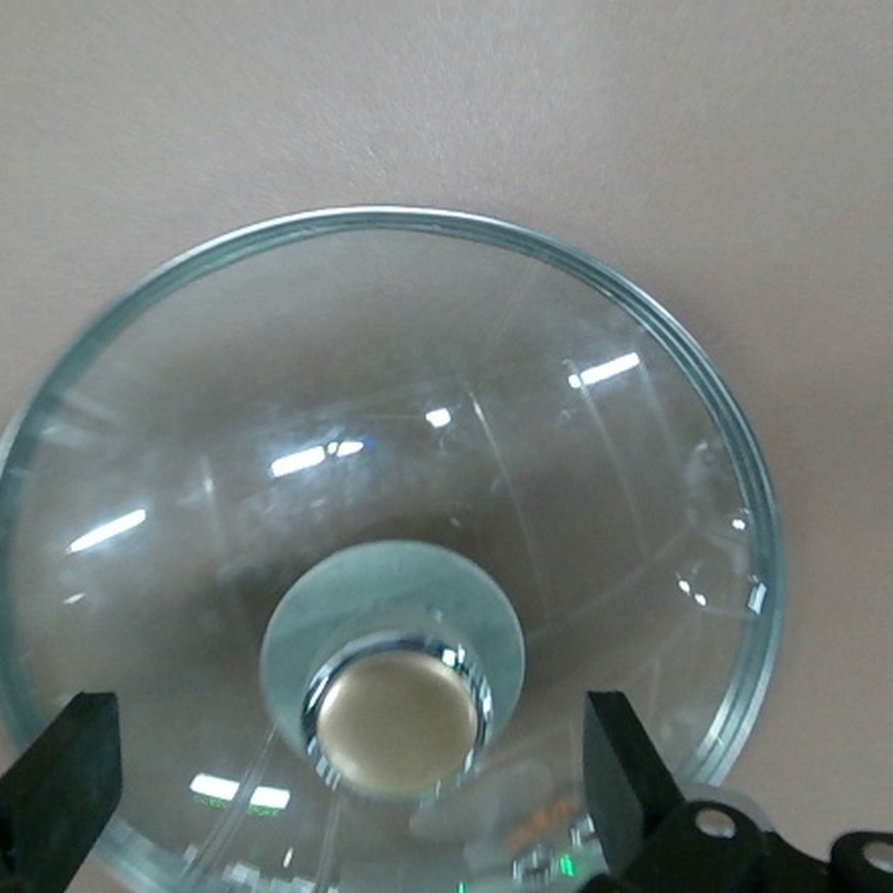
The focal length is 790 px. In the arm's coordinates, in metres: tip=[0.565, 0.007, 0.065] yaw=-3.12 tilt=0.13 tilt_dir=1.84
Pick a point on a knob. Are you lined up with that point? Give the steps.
Knob: pixel (398, 722)
Going straight down, the gripper lands at: (356, 679)
Error right in the image ≈ 0.010 m
Error up in the image ≈ -0.010 m
Image right, in the arm's axes = (cos(yaw), sin(yaw)) = (cos(-3.12), sin(-3.12)) = (-1.000, -0.022)
Image up, in the arm's axes = (-sin(yaw), cos(yaw)) = (0.022, -1.000)
Move = error right × image right + error up × image up = 0.010 × (-1.000, -0.022) + (-0.010) × (0.022, -1.000) = (-0.010, 0.010) m
Target = tip + move = (0.565, 0.007) + (-0.010, 0.010) = (0.555, 0.017) m
Length of the move = √((-0.010)² + 0.010²) = 0.014 m
Lined up (within 0.02 m)? 0.014 < 0.02, so yes
